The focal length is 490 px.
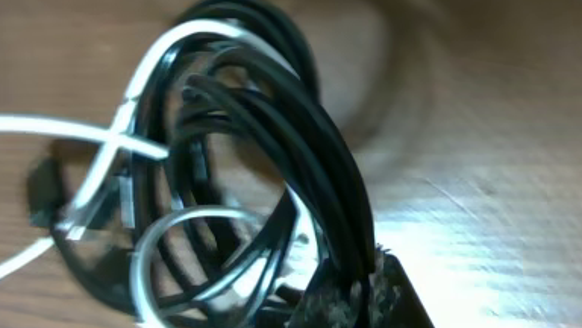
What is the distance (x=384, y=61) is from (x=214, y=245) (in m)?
0.086

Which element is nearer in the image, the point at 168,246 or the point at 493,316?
the point at 493,316

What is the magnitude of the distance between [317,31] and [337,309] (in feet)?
0.347

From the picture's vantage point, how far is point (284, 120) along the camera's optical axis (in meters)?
0.108

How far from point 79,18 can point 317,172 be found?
5.37 inches

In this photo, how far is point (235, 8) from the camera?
148mm

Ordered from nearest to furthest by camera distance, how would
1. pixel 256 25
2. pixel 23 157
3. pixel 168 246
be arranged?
pixel 256 25 < pixel 168 246 < pixel 23 157

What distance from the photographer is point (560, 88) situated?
0.464 ft

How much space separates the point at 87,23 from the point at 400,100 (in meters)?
0.123

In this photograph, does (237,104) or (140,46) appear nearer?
(237,104)

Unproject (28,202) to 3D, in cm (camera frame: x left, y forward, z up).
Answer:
(10.5, 21.3, -1.5)

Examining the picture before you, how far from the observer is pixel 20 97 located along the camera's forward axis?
210mm

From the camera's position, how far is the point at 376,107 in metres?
0.162

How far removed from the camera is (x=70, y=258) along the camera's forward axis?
0.204m

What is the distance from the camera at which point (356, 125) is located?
0.544 ft

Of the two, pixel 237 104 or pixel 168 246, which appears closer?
pixel 237 104

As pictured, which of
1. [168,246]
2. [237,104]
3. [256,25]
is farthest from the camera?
[168,246]

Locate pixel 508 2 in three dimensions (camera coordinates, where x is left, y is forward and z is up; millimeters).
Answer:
(-67, 142, 50)

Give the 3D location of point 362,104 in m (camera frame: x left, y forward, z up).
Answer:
(-0.025, 0.164, 0.020)

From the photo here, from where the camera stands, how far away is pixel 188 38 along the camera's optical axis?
153 mm

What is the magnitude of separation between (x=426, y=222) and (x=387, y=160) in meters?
0.025

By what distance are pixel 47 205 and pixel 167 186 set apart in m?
0.061

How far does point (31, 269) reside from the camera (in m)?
0.227
